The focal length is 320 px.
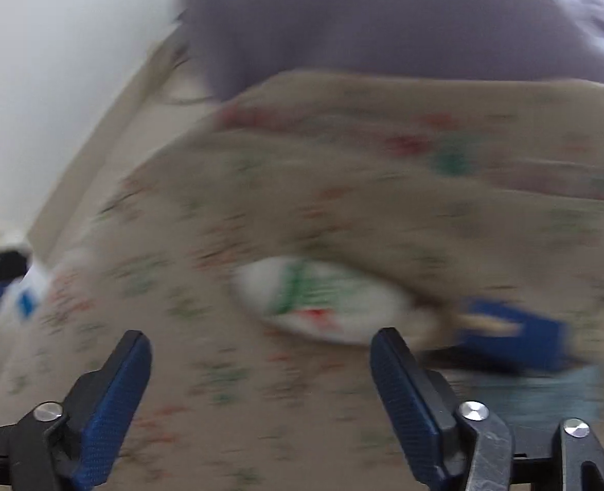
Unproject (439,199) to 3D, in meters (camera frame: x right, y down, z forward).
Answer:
(0.081, -0.026, 0.193)

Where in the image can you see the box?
[514,337]

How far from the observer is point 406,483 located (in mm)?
188

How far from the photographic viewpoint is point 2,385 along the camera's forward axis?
222mm

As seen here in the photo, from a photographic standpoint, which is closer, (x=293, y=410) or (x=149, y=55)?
(x=293, y=410)

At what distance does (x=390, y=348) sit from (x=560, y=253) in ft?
0.515

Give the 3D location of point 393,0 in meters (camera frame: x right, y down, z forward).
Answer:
(0.054, -0.131, 0.150)

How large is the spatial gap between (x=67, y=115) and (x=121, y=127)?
0.202 meters

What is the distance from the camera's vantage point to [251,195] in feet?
0.883

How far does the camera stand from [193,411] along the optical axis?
221mm

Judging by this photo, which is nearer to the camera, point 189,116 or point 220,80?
point 220,80

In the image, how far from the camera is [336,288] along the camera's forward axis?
23.3 centimetres

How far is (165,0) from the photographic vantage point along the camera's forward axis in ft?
2.758

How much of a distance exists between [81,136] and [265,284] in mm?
725

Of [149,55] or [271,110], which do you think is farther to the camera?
[149,55]

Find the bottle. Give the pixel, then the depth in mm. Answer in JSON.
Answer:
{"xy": [324, 301], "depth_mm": 233}

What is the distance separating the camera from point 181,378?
233mm

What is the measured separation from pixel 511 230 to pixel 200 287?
226mm

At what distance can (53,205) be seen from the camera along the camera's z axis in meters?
0.644
